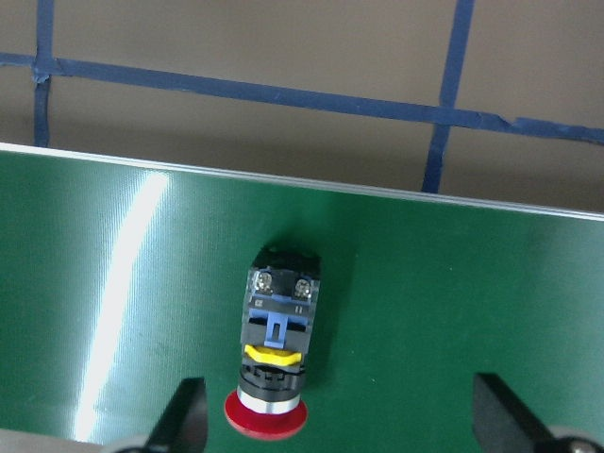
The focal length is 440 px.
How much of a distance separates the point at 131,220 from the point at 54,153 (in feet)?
0.154

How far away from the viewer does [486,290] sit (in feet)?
0.681

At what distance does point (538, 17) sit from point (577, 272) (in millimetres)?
147

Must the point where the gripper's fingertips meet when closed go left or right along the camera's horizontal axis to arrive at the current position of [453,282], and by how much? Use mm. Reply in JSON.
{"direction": "right", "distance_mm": 59}

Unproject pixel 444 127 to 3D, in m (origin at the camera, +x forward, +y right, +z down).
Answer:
(0.262, 0.084, -0.059)

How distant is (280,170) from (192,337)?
112 millimetres

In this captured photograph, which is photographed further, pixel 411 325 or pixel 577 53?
pixel 577 53

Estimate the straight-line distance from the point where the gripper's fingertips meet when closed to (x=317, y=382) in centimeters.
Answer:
6.3

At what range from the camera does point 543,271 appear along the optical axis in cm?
20.5

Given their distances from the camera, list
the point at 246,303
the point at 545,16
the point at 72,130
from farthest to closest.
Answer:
1. the point at 72,130
2. the point at 545,16
3. the point at 246,303

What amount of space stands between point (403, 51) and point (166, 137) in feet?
0.495

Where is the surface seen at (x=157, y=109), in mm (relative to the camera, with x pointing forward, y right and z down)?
(268, -90, -72)

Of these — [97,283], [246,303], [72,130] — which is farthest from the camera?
[72,130]

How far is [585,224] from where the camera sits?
0.199 m

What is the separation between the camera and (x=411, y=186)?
0.885ft

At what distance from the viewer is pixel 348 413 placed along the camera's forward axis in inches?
8.74

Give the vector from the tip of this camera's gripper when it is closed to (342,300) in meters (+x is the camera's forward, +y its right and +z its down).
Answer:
(0.051, 0.007, -0.022)

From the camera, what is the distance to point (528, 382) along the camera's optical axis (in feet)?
0.705

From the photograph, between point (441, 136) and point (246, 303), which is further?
point (441, 136)

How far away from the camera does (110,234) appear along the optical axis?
0.210 m

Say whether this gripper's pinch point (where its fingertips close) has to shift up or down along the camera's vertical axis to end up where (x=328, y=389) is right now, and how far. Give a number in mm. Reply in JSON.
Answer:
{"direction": "down", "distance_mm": 24}

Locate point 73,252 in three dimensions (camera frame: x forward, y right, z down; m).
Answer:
(0.212, -0.112, 0.013)

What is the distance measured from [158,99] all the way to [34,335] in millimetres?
148

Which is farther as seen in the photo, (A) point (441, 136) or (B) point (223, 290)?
(A) point (441, 136)

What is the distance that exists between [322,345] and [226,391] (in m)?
0.055

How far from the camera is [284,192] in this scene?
203mm

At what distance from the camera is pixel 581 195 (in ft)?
0.873
